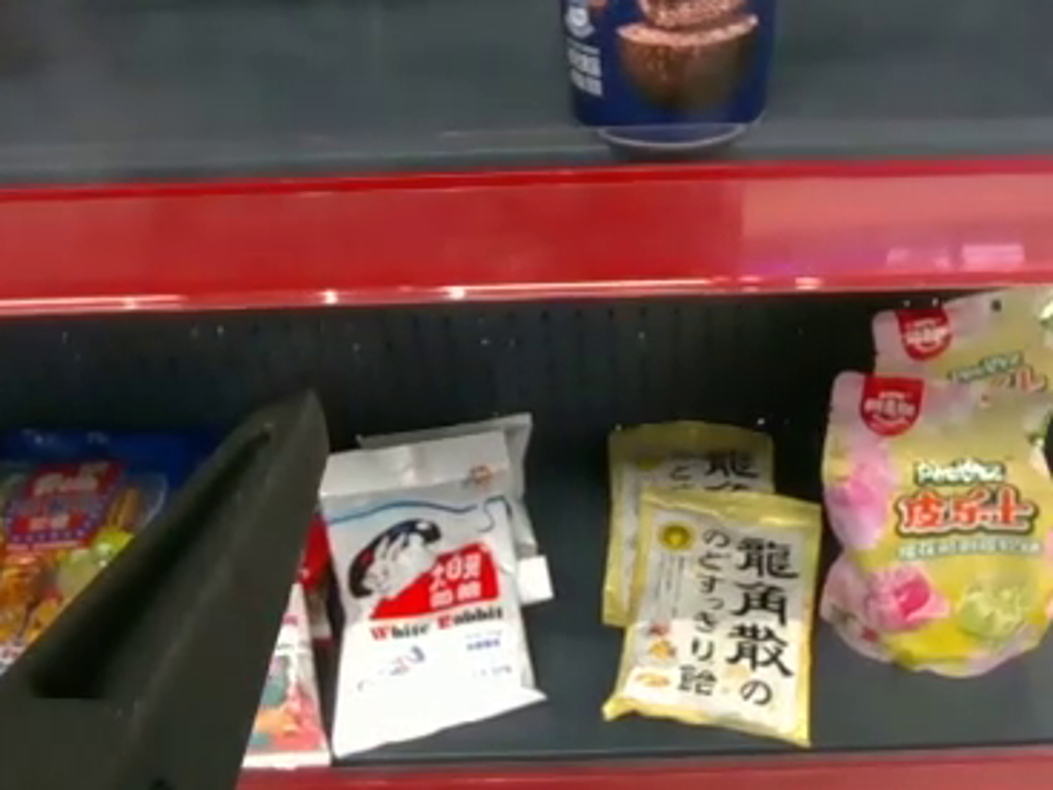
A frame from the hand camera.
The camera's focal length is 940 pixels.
Query: Can you estimate how long the white packet at <436, 674> is? No need to be exact.
Result: ~0.20 meters
Query: For this image, determine the depth of the white packet at <436, 674>. No need to be exact.
Result: ~0.61 meters
Query: Teleop here, how wide is the white packet at <436, 674> so I can set the jaws? No need to be exact.
Result: ~0.11 meters
Query: Between the white packet at <436, 674> and the yellow packet at <731, 545>, how far is it? No need to be exact.
Result: ~0.22 meters
Query: How wide does the hand have to open to take the yellow packet at <731, 545>? No need to be exact.
Result: ~0.12 meters
Query: What's the range from the camera to the yellow packet at <731, 545>? No need to be exact.
Result: ~0.67 meters
Query: Camera-to-can at <665, 1> range? No need to be exact.
Result: ~0.26 meters
